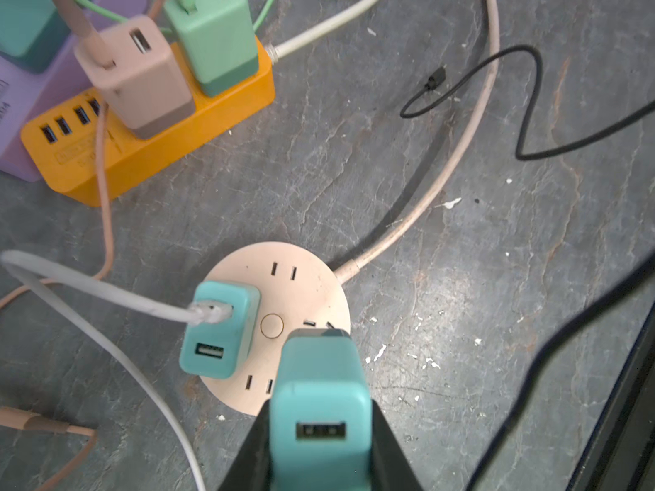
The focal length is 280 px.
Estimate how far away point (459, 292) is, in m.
0.22
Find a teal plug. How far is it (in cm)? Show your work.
Pixel: (320, 378)
Opposite edges: (269, 413), (372, 413)
Span in pixels = 372 - 269 = 103 px
Real span ≈ 2.5 cm
Distance = focal length · real span / span in pixels = 280 · 2.5 / 103 = 6.8 cm
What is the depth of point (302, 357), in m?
0.08
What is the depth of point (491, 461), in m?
0.21
